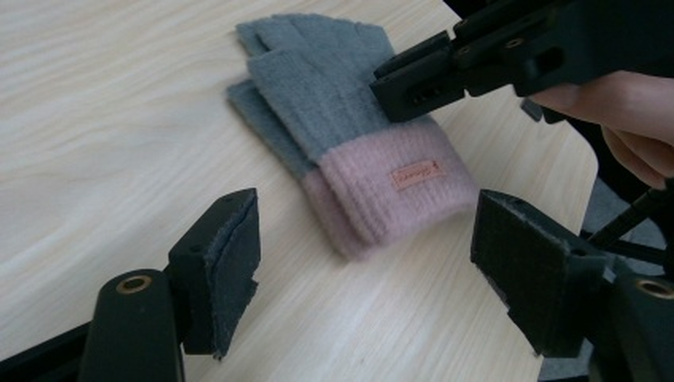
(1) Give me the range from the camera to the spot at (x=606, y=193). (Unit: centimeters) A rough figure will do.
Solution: 142
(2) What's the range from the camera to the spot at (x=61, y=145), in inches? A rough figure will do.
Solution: 6
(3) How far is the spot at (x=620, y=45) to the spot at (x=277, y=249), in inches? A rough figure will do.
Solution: 6
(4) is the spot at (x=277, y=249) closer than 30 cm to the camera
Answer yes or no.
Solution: Yes.
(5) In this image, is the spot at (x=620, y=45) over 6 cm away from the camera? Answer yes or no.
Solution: Yes.
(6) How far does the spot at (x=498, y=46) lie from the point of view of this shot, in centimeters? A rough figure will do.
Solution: 13
